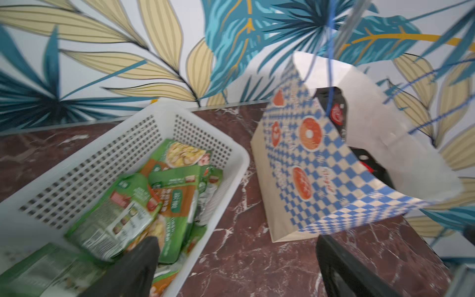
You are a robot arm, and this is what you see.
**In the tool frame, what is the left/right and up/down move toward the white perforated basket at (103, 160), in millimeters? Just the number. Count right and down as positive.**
-263, 80

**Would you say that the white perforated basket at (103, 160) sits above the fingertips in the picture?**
yes

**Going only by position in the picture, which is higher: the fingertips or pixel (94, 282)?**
the fingertips

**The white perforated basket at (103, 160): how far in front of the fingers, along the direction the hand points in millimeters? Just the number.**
219

